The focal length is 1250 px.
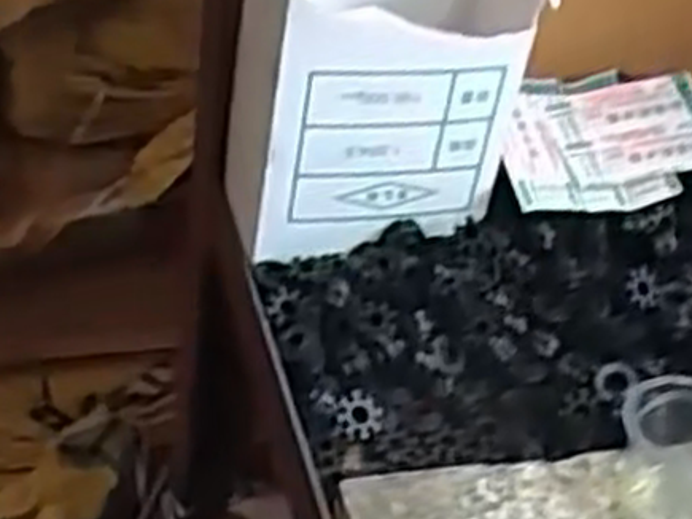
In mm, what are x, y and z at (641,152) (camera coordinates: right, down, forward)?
(148, -54, 620)

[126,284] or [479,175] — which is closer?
[479,175]

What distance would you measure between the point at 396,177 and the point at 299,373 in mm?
106

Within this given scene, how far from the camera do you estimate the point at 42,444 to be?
1.31 metres

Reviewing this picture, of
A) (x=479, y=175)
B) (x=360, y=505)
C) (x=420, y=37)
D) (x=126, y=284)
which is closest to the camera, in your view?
(x=360, y=505)

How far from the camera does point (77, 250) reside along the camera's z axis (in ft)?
3.87

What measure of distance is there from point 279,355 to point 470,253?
0.341 feet

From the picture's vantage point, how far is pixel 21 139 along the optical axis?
3.832 ft

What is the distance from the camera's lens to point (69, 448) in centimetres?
130.2

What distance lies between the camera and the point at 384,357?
54.1 centimetres

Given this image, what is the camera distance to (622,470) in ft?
1.62

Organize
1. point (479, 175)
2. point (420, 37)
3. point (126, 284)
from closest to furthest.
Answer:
point (420, 37)
point (479, 175)
point (126, 284)

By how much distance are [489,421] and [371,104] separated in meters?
0.14

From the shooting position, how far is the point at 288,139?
54.4 cm

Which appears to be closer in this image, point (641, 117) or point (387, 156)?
point (387, 156)

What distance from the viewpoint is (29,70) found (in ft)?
3.48

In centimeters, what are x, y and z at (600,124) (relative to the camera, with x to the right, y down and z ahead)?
(12.9, -6.8, 62.8)

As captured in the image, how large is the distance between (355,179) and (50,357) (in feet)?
2.64

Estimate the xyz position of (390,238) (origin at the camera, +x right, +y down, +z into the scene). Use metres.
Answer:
(0.021, -0.010, 0.587)

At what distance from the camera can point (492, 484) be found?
0.48m

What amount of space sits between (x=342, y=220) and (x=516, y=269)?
84 millimetres

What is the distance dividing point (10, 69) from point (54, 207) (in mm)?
125

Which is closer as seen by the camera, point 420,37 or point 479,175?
point 420,37
